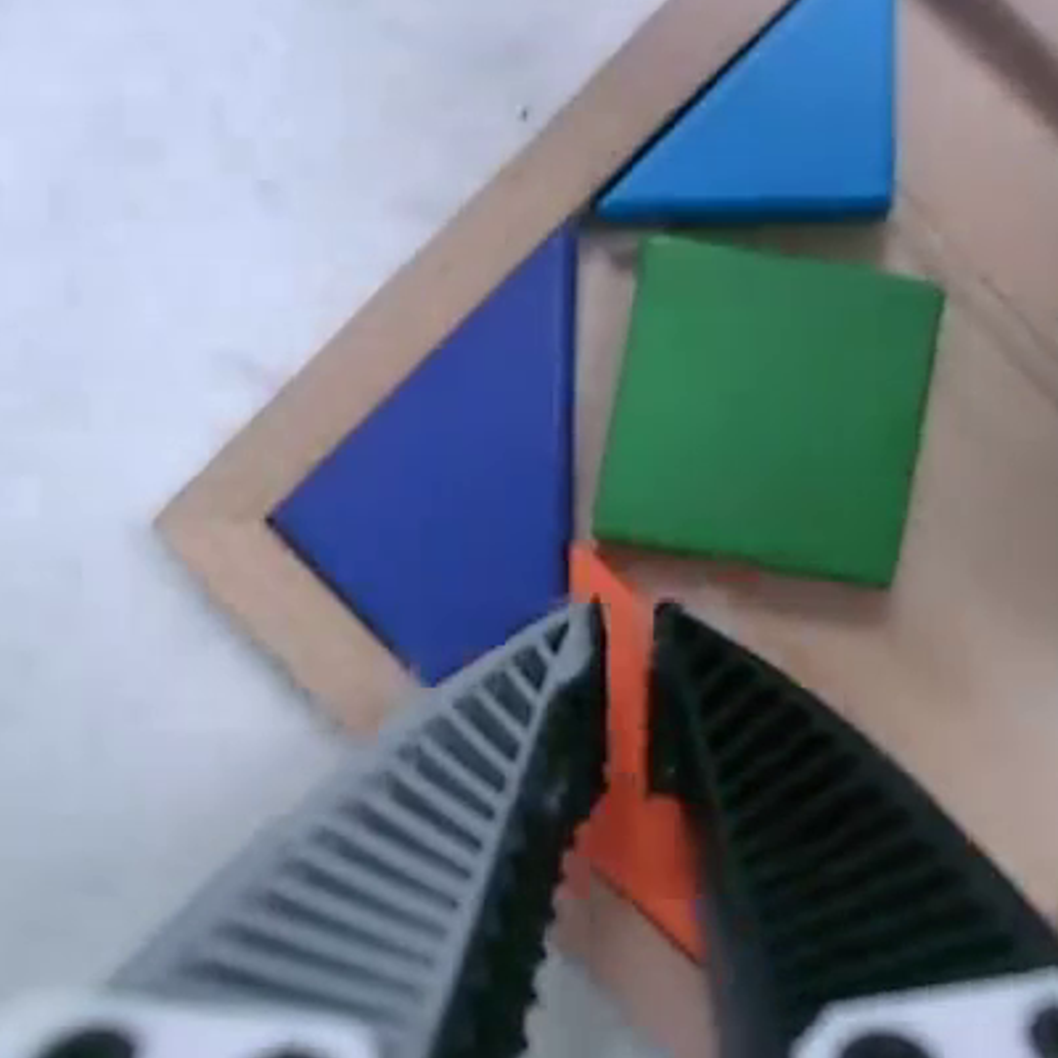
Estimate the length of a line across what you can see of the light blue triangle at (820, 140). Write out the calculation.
True size ≈ 2.6 cm
Opposite edges: (738, 58), (888, 208)
Size in pixels = sqrt((888 - 738)^2 + (208 - 58)^2) = 212 px
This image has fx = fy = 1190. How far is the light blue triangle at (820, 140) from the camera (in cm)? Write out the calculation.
Distance from the camera = focal length * true size / size in pixels = 1190 * 2.6 / 212 = 14.6 cm
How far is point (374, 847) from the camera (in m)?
0.09
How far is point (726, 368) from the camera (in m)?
0.14
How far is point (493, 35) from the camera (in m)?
0.16
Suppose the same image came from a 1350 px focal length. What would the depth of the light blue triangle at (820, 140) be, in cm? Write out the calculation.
Distance from the camera = focal length * true size / size in pixels = 1350 * 2.6 / 212 = 16.6 cm
